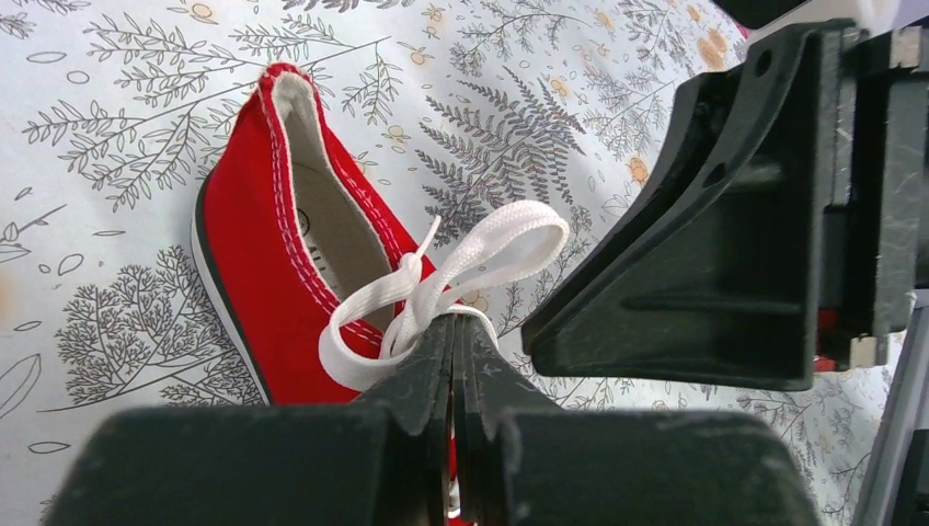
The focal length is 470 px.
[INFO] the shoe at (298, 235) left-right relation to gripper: left
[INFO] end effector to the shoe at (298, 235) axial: 10 mm
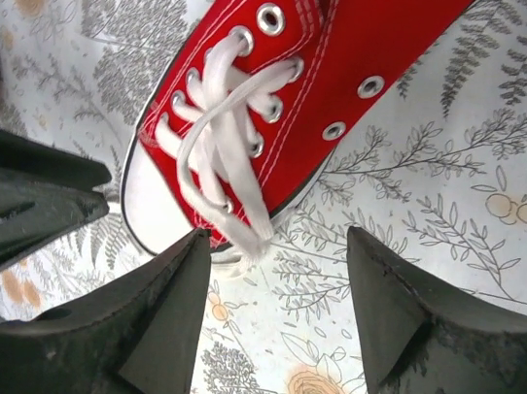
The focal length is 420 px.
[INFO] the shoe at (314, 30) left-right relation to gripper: right
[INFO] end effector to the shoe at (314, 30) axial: 38 mm
